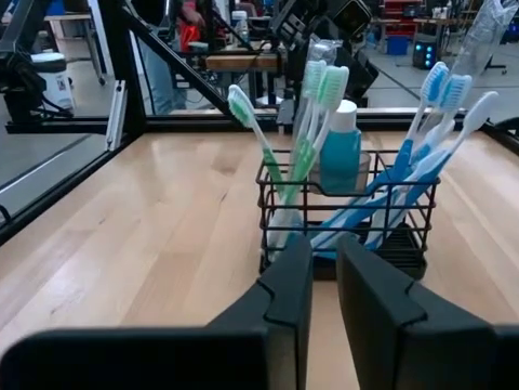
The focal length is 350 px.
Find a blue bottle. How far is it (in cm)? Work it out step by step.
Location: (341, 152)
Endpoints: (335, 193), (345, 100)
Apparent size = √((345 − 335)² + (193 − 100)²) = 94 px
Real size ≈ 8.7 cm
Depth = focal length × real size / apparent size = 350 × 8.7 / 94 = 32.4 cm
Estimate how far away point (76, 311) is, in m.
0.298
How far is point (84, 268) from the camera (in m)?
0.350
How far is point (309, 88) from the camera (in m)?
0.287
